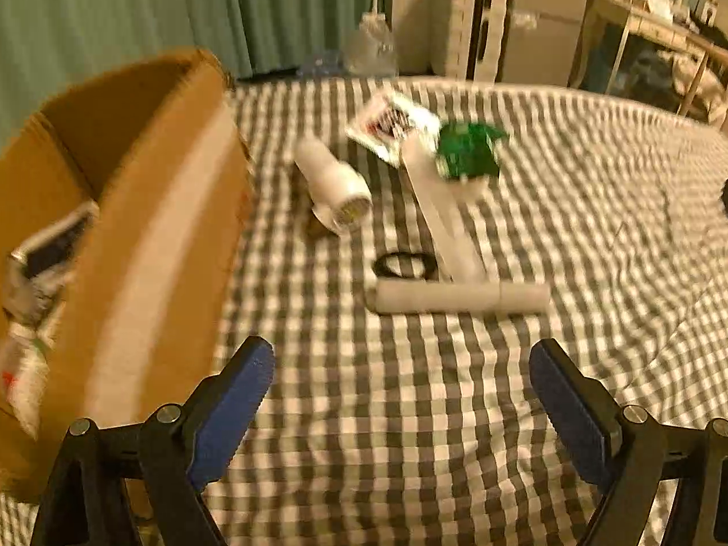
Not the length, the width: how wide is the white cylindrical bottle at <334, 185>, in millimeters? About 41 millimeters
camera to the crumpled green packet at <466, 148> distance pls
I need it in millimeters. About 278 millimeters
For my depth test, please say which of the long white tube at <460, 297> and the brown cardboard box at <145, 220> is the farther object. The long white tube
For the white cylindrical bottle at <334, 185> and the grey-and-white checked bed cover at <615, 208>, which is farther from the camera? The grey-and-white checked bed cover
